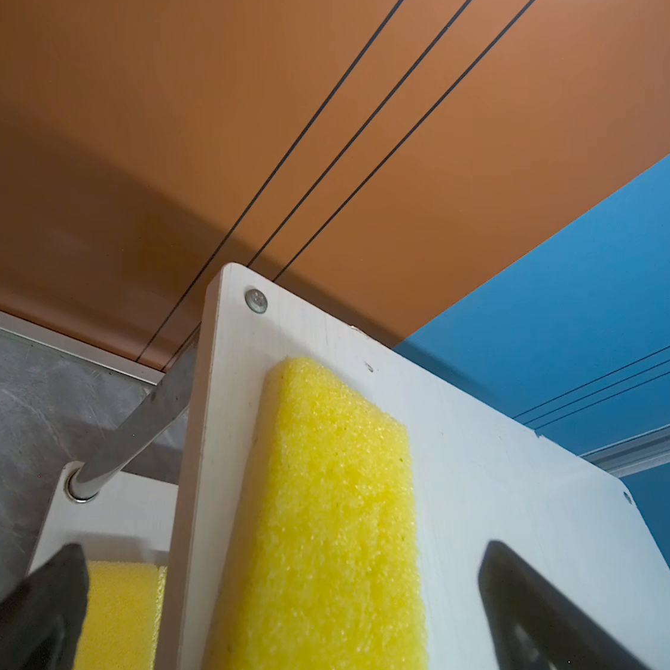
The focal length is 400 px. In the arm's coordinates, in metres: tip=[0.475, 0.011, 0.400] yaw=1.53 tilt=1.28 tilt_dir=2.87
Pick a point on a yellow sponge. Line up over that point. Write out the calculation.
Yellow sponge: at (318, 618)
Where the gripper would land: (206, 599)
Error right in the picture ~ 0.029 m
Error up in the picture ~ -0.004 m
Picture right, in the arm's axes = (cos(yaw), sin(yaw)) = (cos(1.53), sin(1.53)) = (0.041, 0.999)
Picture up, in the arm's axes = (-sin(yaw), cos(yaw)) = (-0.999, 0.041)
Move = error right * picture right + error up * picture up = 0.029 * (0.041, 0.999) + (-0.004) * (-0.999, 0.041) = (0.005, 0.029) m
Target = tip + move = (0.475, 0.011) + (0.005, 0.029) = (0.480, 0.040) m
Distance to move = sqrt(0.005**2 + 0.029**2) = 0.029 m
Already lined up (within 0.02 m)? 0.029 >= 0.02, so no
